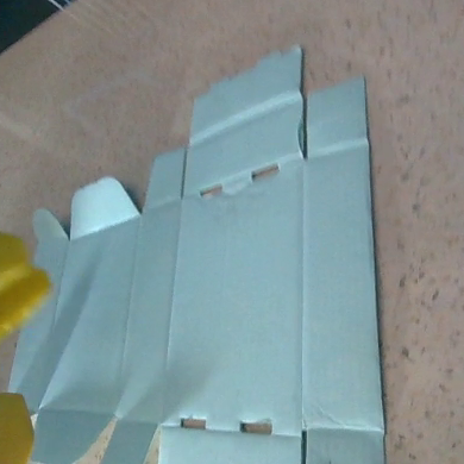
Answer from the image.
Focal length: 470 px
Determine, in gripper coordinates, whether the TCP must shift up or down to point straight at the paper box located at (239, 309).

down

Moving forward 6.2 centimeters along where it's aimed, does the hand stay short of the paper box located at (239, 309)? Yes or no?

yes

